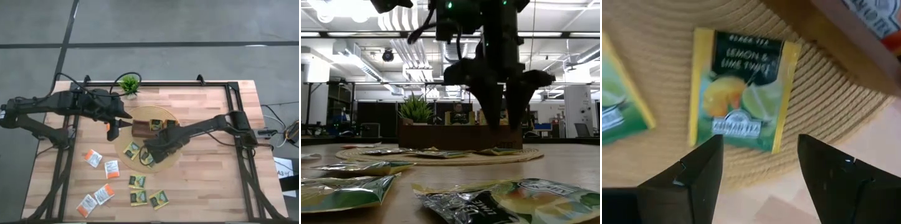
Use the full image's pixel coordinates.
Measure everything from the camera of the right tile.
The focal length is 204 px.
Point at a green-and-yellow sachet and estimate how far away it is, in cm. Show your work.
Position in the image: (742, 90)
Edge pixels: (738, 146), (747, 36)
Apparent size = √((747 − 738)² + (146 − 36)²) = 110 px
True size ≈ 7.3 cm
Depth = focal length × true size ÷ apparent size = 204 × 7.3 ÷ 110 = 13.5 cm
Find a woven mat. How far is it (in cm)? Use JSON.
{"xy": [828, 93], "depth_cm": 14.1}
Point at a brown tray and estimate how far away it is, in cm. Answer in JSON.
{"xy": [846, 43], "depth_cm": 9.9}
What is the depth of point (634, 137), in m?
0.139
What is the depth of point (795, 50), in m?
0.128
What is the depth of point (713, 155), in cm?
8.1
